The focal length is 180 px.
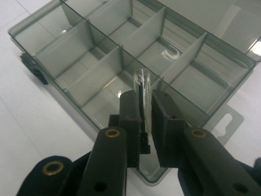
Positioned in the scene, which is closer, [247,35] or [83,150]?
[83,150]

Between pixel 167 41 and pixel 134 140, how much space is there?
0.525ft

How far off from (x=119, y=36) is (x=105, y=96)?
0.080m

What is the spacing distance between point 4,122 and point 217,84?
0.223 m

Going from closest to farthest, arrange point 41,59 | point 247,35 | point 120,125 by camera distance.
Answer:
1. point 120,125
2. point 41,59
3. point 247,35

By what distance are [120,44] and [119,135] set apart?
0.108 metres

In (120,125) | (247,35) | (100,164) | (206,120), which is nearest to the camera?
(100,164)

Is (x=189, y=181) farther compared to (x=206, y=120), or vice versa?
(x=206, y=120)

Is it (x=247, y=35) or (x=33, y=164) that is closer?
(x=33, y=164)

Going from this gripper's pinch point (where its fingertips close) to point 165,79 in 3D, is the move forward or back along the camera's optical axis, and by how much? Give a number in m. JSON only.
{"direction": "forward", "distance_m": 0.047}

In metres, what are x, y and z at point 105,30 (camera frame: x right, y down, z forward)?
(-0.029, -0.078, 0.205)

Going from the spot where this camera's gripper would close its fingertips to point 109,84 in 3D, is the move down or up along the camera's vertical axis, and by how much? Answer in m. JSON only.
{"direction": "up", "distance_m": 0.021}

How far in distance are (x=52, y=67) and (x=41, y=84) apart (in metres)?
0.029

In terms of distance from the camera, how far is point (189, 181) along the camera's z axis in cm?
6.4

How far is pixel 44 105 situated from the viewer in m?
0.185

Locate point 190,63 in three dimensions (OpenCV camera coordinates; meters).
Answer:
(0.065, -0.038, 0.193)

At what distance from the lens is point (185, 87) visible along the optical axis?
0.602 feet

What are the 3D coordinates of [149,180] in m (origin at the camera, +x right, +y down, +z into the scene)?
(0.012, 0.054, 0.116)

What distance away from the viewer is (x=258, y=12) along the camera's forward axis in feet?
0.703

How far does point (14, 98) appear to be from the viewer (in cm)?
19.0

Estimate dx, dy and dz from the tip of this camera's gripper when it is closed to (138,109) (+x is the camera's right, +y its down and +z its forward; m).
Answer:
(-0.003, -0.001, -0.026)

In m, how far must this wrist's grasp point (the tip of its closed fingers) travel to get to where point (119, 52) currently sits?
0.072

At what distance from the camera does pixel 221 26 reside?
8.28 inches

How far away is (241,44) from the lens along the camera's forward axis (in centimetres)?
20.0

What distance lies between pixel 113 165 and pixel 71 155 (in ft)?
0.410

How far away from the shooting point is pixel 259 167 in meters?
0.057

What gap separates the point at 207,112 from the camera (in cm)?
17.2
